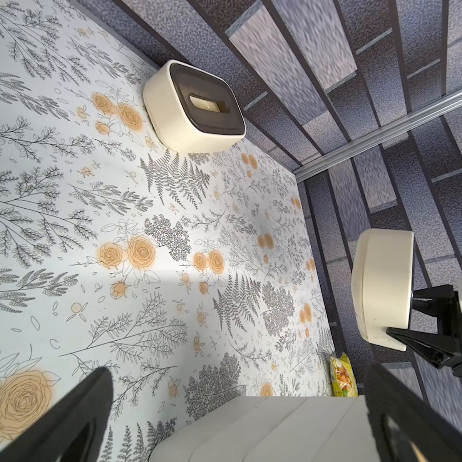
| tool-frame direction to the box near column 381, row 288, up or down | Down |
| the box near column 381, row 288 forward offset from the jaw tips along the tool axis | 21 centimetres |
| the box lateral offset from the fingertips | Right by 19 centimetres |
